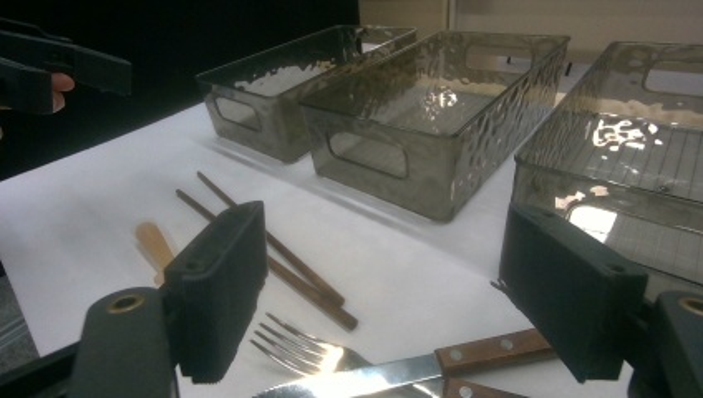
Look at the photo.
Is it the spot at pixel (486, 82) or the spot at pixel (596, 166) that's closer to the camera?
the spot at pixel (596, 166)
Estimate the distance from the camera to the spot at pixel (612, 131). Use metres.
0.356 m
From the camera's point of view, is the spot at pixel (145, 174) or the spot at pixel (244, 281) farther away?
the spot at pixel (145, 174)
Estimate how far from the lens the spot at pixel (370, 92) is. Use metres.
0.393 m
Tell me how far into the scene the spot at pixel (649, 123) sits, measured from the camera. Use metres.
0.360 m
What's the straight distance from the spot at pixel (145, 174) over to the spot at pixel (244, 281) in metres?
0.390 m
